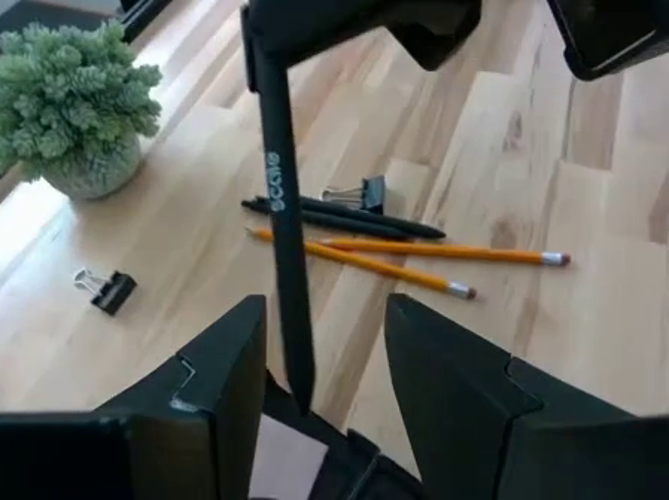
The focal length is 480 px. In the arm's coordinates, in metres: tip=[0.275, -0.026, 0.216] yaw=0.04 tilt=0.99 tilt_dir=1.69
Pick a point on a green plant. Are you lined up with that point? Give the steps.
Green plant: at (67, 103)
Going straight down, the gripper lands at: (353, 484)
Error right in the picture ≈ -0.195 m
Error up in the picture ≈ 0.247 m
Picture right, in the arm's axes = (cos(yaw), sin(yaw)) = (cos(0.04), sin(0.04)) = (0.999, 0.040)
Picture up, in the arm's axes = (-sin(yaw), cos(yaw)) = (-0.040, 0.999)
Move = error right × picture right + error up × picture up = -0.195 × (0.999, 0.040) + 0.247 × (-0.040, 0.999) = (-0.205, 0.239) m
Goal = tip + move = (0.275, -0.026) + (-0.205, 0.239) = (0.070, 0.213) m
Length of the move = √((-0.205)² + 0.239²) = 0.315 m
Lined up (within 0.02 m)? 0.315 ≥ 0.02, so no
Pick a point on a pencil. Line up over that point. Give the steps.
Pencil: at (319, 249)
Going straight down, the gripper lands at: (353, 484)
Error right in the picture ≈ -0.014 m
Error up in the picture ≈ 0.172 m
Picture right, in the arm's axes = (cos(yaw), sin(yaw)) = (cos(0.04), sin(0.04)) = (0.999, 0.040)
Picture up, in the arm's axes = (-sin(yaw), cos(yaw)) = (-0.040, 0.999)
Move = error right × picture right + error up × picture up = -0.014 × (0.999, 0.040) + 0.172 × (-0.040, 0.999) = (-0.021, 0.171) m
Goal = tip + move = (0.275, -0.026) + (-0.021, 0.171) = (0.254, 0.145) m
Length of the move = √((-0.021)² + 0.171²) = 0.172 m
Lined up to begin with (within 0.02 m)? 0.172 ≥ 0.02, so no
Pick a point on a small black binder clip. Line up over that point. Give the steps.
Small black binder clip: at (111, 290)
Going straight down, the gripper lands at: (353, 484)
Error right in the picture ≈ -0.181 m
Error up in the picture ≈ 0.142 m
Picture right, in the arm's axes = (cos(yaw), sin(yaw)) = (cos(0.04), sin(0.04)) = (0.999, 0.040)
Picture up, in the arm's axes = (-sin(yaw), cos(yaw)) = (-0.040, 0.999)
Move = error right × picture right + error up × picture up = -0.181 × (0.999, 0.040) + 0.142 × (-0.040, 0.999) = (-0.186, 0.135) m
Goal = tip + move = (0.275, -0.026) + (-0.186, 0.135) = (0.089, 0.109) m
Length of the move = √((-0.186)² + 0.135²) = 0.230 m
Lined up to begin with (within 0.02 m)? 0.230 ≥ 0.02, so no
